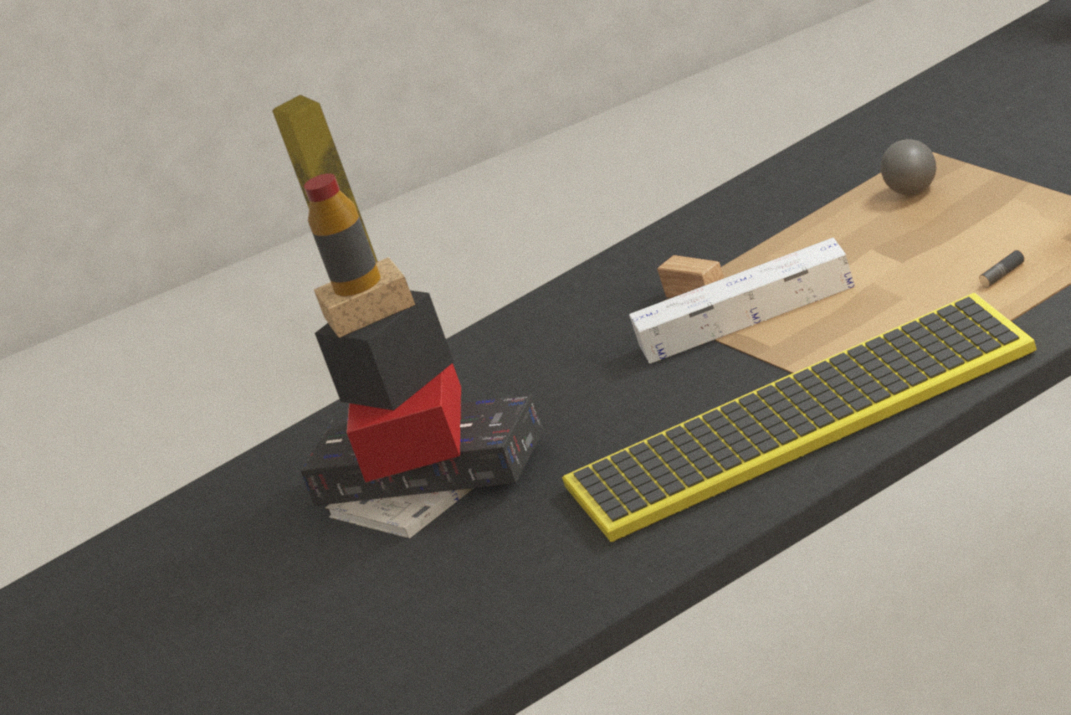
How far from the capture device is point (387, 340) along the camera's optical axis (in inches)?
129.65

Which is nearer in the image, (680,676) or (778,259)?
(778,259)

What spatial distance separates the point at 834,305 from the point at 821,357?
0.10 meters

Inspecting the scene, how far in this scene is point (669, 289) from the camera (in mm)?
3576

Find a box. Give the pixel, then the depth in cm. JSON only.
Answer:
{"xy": [479, 464], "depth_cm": 332.3}

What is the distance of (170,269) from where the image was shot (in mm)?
6337

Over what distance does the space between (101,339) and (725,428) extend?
10.248 feet

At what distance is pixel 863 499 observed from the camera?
317.5 cm

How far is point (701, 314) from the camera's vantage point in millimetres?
3462

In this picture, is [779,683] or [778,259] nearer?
[778,259]

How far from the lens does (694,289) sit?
3548mm

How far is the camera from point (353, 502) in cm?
338.9

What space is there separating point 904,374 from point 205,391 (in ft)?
9.26

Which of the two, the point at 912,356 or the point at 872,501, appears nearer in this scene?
the point at 912,356

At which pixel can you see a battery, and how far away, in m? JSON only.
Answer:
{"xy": [1001, 268], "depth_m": 3.398}

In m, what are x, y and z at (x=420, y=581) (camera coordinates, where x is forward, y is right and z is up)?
(3.241, -0.105, -0.204)

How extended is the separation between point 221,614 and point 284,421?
2454mm

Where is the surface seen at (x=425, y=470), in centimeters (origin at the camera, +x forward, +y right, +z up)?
(334.5, -10.4, -10.7)

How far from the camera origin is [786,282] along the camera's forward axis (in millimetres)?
3466
